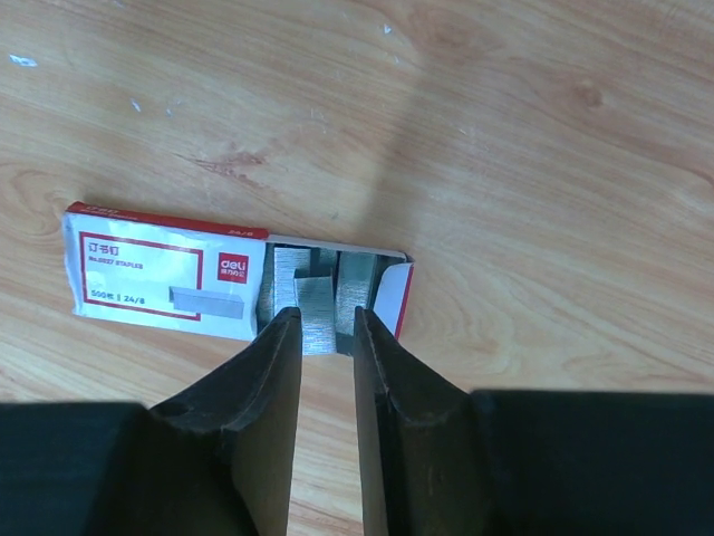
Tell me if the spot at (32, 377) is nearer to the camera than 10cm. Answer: no
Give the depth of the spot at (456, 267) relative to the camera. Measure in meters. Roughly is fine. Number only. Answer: 0.17
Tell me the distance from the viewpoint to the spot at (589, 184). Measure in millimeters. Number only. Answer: 158
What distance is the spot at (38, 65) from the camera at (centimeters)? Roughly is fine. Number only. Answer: 14
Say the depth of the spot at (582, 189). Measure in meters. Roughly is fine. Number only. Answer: 0.16
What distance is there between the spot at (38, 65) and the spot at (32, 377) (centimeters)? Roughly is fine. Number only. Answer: 12
